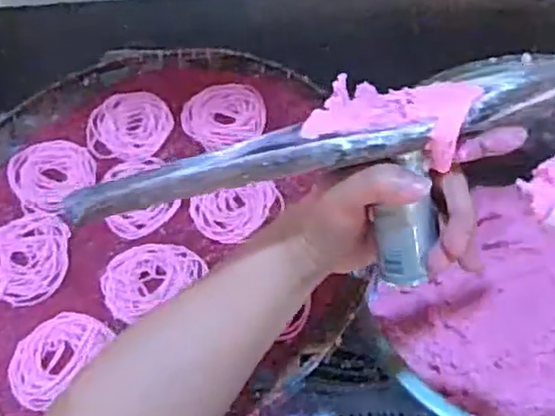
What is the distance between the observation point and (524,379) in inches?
23.64

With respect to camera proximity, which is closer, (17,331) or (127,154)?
(17,331)

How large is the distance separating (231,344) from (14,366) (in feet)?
0.731

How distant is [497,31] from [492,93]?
47.0 cm

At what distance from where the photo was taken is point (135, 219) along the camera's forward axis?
571mm

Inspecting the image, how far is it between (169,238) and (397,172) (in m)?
0.287

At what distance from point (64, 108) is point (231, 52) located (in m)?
0.171

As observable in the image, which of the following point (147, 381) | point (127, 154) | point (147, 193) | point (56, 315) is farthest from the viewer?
point (127, 154)

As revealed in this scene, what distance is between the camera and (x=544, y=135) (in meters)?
0.748

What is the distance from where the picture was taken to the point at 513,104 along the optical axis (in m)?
0.327

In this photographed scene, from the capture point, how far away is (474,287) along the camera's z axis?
672 millimetres

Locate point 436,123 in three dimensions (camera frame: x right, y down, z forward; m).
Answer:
(0.075, -0.040, 0.306)

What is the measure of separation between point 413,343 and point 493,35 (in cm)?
36.6

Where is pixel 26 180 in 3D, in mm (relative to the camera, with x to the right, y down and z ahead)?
(-225, -25, 606)

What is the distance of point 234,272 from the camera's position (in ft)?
1.243

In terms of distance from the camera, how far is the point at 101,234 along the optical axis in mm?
568

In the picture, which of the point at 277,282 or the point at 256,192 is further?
the point at 256,192

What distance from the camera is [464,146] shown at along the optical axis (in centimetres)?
33.9

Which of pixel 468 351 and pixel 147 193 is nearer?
pixel 147 193

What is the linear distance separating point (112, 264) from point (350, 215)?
0.270 m

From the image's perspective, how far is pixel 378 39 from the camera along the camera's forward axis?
78.3 cm

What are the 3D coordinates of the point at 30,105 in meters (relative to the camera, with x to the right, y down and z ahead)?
(-0.239, -0.099, 0.656)

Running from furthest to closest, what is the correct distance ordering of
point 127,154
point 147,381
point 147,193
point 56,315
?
point 127,154
point 56,315
point 147,381
point 147,193
